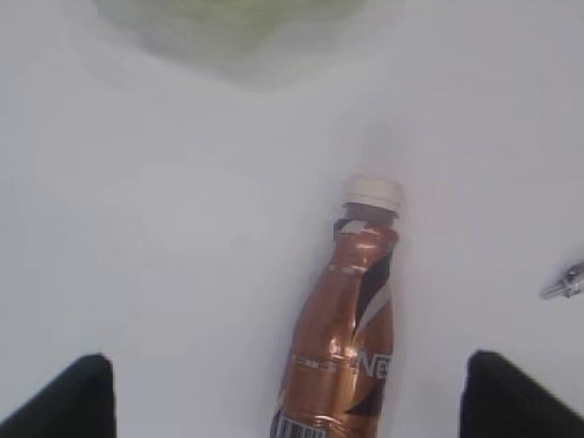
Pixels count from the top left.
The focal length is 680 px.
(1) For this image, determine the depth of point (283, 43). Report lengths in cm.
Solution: Roughly 43.8 cm.
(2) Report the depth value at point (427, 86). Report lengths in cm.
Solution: Depth: 42.6 cm.
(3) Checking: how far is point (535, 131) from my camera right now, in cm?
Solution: About 41.6 cm from the camera.
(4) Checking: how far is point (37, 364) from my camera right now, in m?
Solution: Roughly 0.434 m.
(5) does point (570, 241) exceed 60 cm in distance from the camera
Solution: No.
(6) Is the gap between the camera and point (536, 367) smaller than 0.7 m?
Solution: Yes.
